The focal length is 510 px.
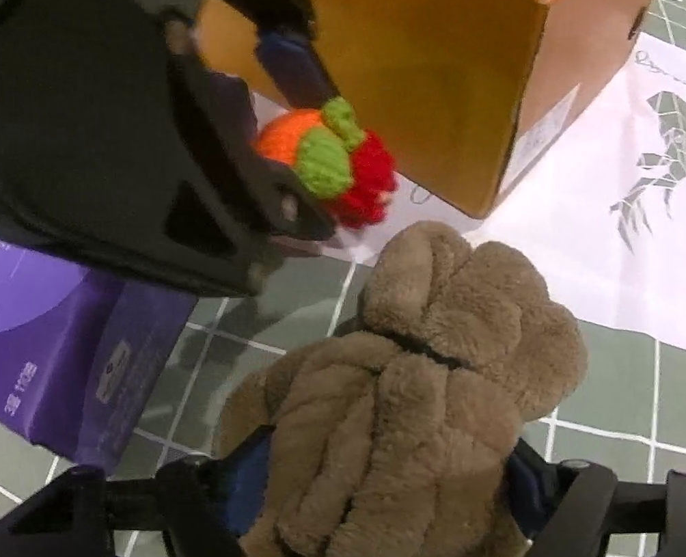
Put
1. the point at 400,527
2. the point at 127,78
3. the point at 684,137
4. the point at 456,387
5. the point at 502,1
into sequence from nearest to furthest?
the point at 127,78 → the point at 400,527 → the point at 456,387 → the point at 502,1 → the point at 684,137

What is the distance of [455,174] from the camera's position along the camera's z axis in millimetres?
220

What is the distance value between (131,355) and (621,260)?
0.715 feet

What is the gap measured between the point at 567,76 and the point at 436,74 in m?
0.07

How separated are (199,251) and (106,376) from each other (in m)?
0.08

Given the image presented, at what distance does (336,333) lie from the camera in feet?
0.67

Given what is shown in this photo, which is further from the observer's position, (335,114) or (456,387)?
(335,114)

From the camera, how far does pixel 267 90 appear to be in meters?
0.28

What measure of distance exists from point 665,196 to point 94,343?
0.28m

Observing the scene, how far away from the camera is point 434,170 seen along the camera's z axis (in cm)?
22.7

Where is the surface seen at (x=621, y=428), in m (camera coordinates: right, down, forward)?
(0.113, 0.060, 0.180)

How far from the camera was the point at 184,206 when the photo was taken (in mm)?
98

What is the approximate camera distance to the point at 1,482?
174mm

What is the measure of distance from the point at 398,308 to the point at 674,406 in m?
0.14

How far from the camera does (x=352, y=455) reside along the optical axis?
0.11m

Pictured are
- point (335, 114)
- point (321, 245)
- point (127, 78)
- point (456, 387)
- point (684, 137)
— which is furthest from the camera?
point (684, 137)

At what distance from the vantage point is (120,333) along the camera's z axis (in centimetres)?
15.5

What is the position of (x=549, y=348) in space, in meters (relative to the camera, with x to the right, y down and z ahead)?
(0.053, 0.018, 0.124)

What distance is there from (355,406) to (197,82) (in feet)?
0.27

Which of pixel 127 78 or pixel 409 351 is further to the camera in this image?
pixel 409 351

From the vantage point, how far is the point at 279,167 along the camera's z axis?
0.14 meters

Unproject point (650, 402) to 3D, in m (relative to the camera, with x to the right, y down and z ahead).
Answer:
(0.130, 0.052, 0.185)

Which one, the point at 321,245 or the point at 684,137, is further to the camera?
the point at 684,137
